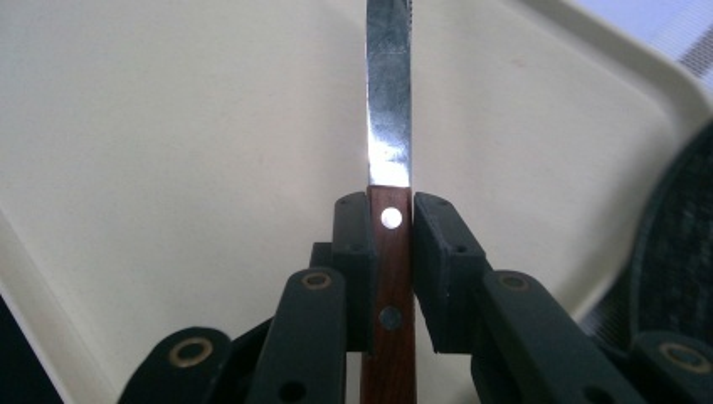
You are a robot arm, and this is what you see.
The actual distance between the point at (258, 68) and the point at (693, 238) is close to 7.7 in.
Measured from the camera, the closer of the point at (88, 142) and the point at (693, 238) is the point at (693, 238).
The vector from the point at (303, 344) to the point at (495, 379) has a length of 1.4 in.
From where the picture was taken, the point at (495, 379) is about 2.5 in away.
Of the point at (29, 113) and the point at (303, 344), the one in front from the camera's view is the point at (303, 344).
